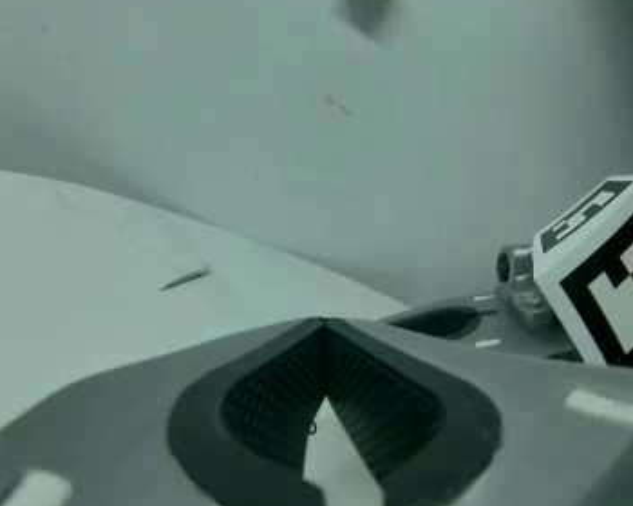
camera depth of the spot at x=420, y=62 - 433 mm
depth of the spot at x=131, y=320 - 259 mm
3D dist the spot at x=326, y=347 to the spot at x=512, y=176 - 776 mm
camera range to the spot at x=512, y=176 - 628 mm
